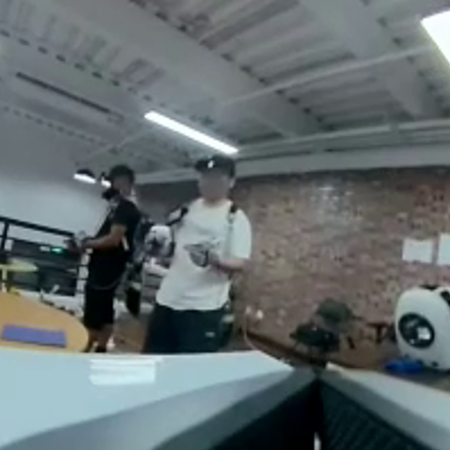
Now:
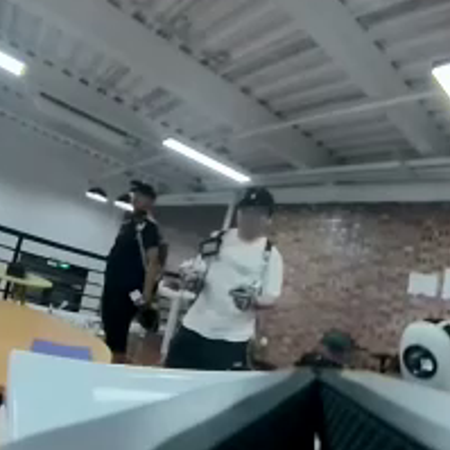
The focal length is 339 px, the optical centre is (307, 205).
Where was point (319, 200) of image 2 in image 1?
[310, 168]
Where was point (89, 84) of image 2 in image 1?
[66, 61]
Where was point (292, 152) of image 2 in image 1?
[280, 120]
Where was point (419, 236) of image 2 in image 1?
[412, 201]
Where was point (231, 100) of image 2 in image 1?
[213, 68]
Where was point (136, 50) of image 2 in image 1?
[111, 21]
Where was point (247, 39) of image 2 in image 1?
[225, 0]
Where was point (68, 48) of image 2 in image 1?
[42, 24]
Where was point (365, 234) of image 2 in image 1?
[357, 201]
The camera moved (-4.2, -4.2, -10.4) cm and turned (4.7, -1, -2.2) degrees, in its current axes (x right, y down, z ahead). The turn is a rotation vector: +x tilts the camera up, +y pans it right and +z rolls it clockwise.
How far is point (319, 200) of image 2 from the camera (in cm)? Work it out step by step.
Same point in image 1: (310, 168)
Lens distortion: small
Corrected for the turn = (310, 168) rotated by (-4.7, 1, 2.2) degrees = (317, 196)
Parallax in y = 196 - 200 = -4 px, too small to triangulate
Estimated depth: about 447.5 cm
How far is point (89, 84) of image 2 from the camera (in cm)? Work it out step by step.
Same point in image 1: (66, 61)
Lens distortion: too large to triangulate
Estimated depth: about 372.1 cm
